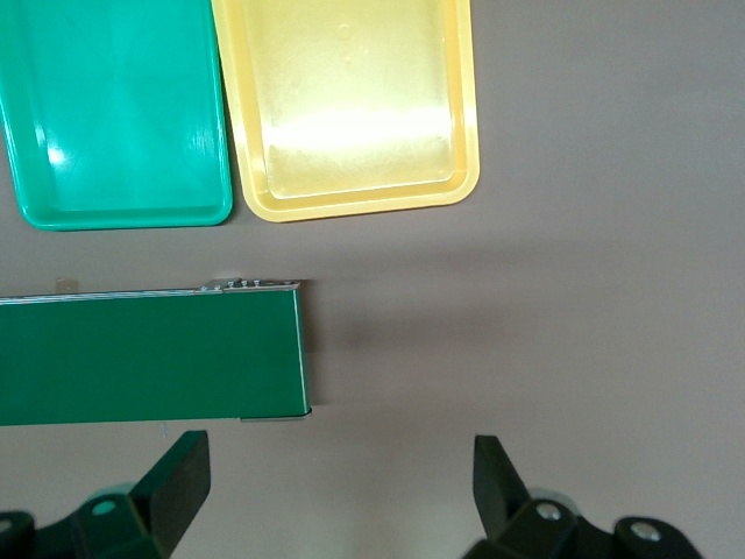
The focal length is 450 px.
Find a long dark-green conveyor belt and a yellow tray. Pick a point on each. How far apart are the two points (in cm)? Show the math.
Long dark-green conveyor belt: at (153, 355), depth ~ 50.5 cm
Yellow tray: at (349, 105), depth ~ 50.8 cm
Difference in the image plane ~ 35.9 cm
Depth difference = 50.8 - 50.5 = 0.3 cm
Total distance = sqrt(difference in the image plane**2 + depth difference**2) = sqrt(35.9**2 + 0.3**2) = 35.9 cm
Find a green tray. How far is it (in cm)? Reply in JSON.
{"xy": [118, 105], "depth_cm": 51.5}
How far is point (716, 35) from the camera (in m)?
0.48
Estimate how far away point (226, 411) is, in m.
0.52
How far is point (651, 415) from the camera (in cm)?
57.7
